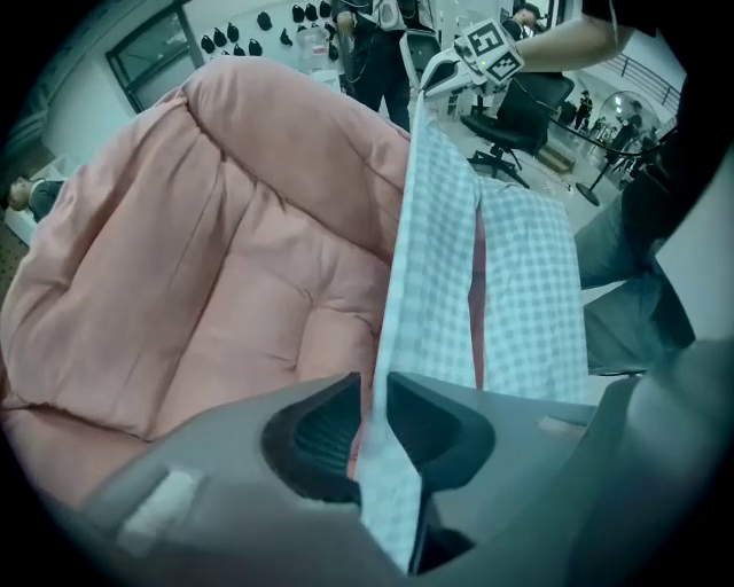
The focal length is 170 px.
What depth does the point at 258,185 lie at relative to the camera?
201mm

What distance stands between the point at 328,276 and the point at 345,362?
0.144 meters

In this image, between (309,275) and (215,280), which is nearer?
(215,280)

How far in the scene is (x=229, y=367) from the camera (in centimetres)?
15.3

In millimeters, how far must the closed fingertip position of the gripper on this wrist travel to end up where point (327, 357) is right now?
177

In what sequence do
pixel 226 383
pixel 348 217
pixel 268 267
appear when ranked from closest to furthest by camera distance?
pixel 226 383
pixel 268 267
pixel 348 217

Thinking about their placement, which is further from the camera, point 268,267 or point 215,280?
point 268,267

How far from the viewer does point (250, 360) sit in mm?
174

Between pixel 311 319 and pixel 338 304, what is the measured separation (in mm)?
51

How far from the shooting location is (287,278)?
228 mm

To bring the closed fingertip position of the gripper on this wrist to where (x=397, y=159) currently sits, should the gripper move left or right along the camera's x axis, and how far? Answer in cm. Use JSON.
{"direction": "right", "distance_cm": 3.2}

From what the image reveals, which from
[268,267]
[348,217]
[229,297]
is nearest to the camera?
[229,297]

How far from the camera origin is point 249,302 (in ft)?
0.630

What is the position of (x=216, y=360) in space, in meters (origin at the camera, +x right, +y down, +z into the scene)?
(-0.171, 0.082, 0.146)

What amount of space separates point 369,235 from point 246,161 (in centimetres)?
22.9

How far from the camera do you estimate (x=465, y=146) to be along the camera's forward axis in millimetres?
1426

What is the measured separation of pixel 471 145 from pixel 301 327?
91.77 inches

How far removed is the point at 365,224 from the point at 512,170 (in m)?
1.660

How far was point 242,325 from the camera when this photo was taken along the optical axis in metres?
0.180

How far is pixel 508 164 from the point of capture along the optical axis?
1.076 m

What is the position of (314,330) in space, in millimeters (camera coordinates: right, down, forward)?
(-88, 70, 264)

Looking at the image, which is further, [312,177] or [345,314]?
[345,314]

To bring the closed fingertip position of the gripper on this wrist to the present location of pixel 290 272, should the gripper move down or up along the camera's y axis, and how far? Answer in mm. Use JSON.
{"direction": "up", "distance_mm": 74}

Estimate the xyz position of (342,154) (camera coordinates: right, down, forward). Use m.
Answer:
(-0.039, -0.185, 0.205)

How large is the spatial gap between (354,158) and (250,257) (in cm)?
19.8

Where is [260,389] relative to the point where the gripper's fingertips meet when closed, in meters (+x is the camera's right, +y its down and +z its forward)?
(-0.139, 0.070, 0.059)

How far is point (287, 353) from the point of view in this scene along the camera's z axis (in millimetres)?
218
